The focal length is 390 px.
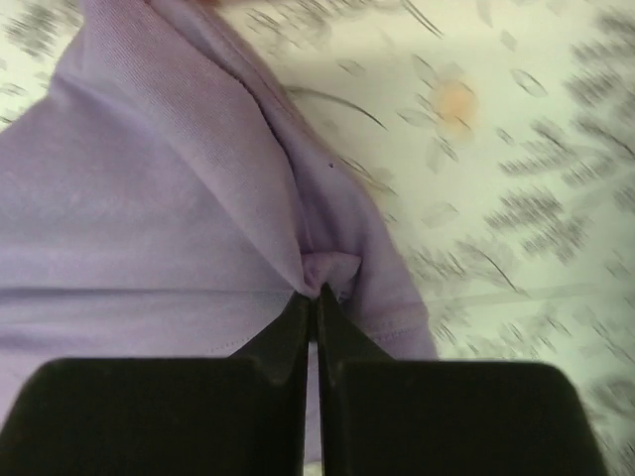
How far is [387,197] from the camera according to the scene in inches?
5.55

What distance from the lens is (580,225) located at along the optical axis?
13.8cm

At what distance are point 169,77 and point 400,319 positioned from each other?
0.385ft

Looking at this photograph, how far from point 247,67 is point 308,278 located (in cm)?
7.4

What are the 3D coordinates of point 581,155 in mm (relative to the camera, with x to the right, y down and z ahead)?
(89, -30, 131)

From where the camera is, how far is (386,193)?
0.141m

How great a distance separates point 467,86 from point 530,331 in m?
0.097

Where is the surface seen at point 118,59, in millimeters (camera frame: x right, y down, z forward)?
(-64, -59, 124)

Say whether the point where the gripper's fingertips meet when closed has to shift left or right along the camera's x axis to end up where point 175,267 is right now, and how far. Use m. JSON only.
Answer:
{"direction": "left", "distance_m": 0.054}

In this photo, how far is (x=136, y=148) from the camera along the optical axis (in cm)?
13.9

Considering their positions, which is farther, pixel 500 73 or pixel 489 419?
pixel 500 73

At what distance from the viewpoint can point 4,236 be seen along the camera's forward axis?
148mm

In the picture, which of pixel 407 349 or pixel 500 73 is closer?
pixel 500 73

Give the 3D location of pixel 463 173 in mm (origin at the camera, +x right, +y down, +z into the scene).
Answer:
(51, -24, 136)

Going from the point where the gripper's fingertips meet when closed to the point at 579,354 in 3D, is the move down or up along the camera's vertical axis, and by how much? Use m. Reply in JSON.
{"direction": "down", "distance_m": 0.026}

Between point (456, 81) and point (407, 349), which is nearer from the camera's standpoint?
point (456, 81)

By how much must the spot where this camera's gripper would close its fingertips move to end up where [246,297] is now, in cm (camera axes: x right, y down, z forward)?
(-2.7, 0.2, 0.5)

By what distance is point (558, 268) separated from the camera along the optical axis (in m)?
0.144

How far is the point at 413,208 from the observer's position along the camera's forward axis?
5.57 inches

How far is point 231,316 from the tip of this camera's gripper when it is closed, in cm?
3.6

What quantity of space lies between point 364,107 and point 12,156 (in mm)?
129

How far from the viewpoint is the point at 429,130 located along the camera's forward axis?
13.2cm

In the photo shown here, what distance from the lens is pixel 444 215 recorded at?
0.141 metres

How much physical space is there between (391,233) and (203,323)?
0.083 meters

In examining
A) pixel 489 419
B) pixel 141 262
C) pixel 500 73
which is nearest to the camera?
pixel 489 419

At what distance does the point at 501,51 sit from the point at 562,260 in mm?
77

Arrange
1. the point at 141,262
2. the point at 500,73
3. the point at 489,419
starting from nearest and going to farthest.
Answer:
the point at 489,419 → the point at 500,73 → the point at 141,262
